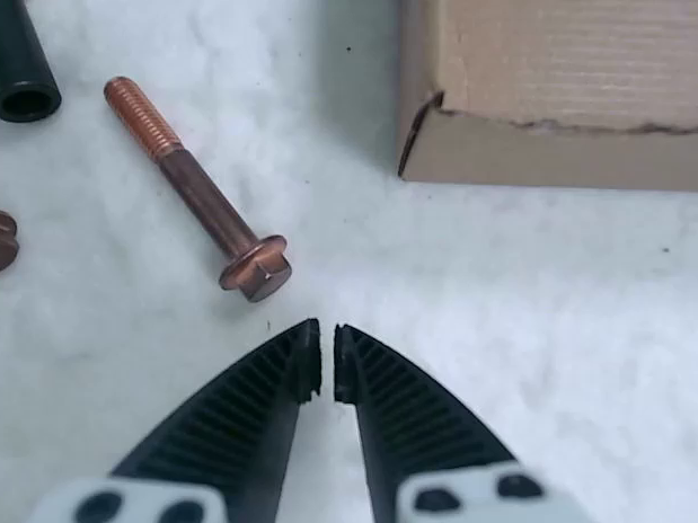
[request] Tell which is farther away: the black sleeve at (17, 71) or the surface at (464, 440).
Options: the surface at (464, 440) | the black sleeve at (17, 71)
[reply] the black sleeve at (17, 71)
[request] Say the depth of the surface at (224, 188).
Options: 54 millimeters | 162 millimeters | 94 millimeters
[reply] 162 millimeters
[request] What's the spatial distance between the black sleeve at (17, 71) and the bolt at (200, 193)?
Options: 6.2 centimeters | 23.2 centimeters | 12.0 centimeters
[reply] 6.2 centimeters
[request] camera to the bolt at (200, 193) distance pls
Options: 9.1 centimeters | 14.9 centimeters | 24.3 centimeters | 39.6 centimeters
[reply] 14.9 centimeters
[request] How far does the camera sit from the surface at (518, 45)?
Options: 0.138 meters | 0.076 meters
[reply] 0.138 meters
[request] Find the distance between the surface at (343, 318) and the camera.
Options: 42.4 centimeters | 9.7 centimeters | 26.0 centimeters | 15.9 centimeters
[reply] 15.9 centimeters
